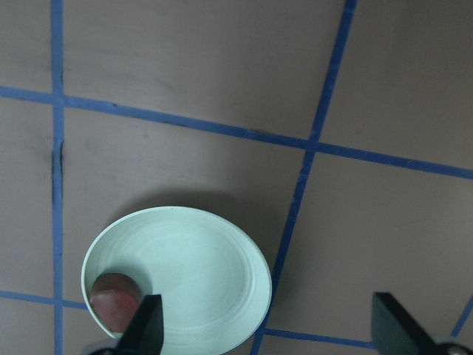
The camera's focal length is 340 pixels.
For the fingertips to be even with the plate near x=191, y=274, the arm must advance 0.215 metres.
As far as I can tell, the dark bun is 0.346 metres from the camera.
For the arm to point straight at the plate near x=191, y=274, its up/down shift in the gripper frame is 0.072 metres down.
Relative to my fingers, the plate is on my left.
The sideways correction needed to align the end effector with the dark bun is 0.138 metres left.
